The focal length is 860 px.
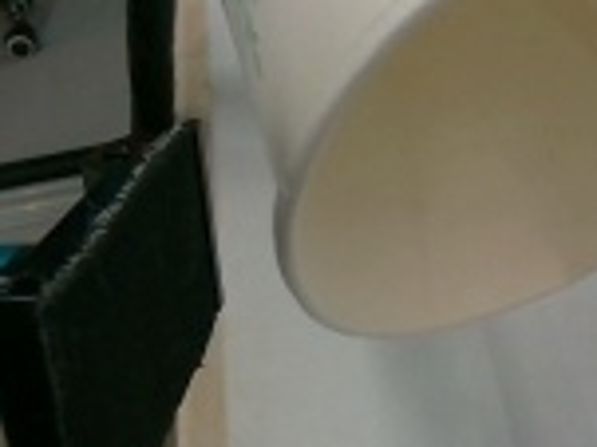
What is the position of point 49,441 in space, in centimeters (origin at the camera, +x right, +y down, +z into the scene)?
(-2.1, 1.8, 7.7)

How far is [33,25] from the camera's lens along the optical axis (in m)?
2.29

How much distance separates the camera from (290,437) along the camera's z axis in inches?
9.04

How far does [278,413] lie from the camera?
237 millimetres

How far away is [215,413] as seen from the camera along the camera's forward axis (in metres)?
0.24

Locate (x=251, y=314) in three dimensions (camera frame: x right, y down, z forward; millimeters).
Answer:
(-13, 28, 269)

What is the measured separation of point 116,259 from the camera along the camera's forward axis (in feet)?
0.28

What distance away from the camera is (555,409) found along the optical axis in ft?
0.70

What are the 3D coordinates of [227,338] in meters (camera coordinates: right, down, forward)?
(-0.020, 0.034, 0.264)

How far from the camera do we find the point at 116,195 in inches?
3.57

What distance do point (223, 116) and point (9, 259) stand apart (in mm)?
277

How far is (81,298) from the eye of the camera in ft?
0.26

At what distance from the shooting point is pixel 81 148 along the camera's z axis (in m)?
1.75

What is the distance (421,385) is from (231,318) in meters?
0.07
